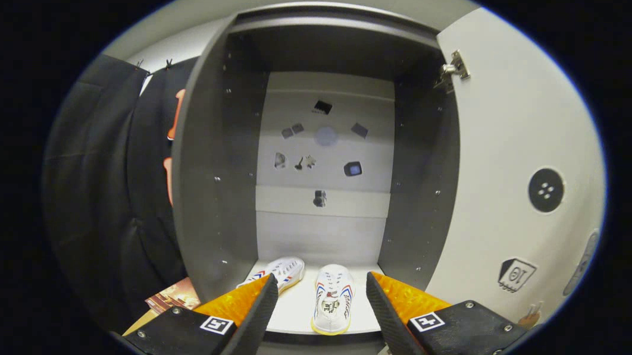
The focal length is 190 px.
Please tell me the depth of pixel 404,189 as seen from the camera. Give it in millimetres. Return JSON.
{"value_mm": 380}
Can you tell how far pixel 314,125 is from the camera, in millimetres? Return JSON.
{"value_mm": 471}
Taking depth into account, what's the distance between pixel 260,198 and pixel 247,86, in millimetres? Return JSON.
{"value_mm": 293}
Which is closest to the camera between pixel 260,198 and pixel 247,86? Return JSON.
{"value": "pixel 247,86"}
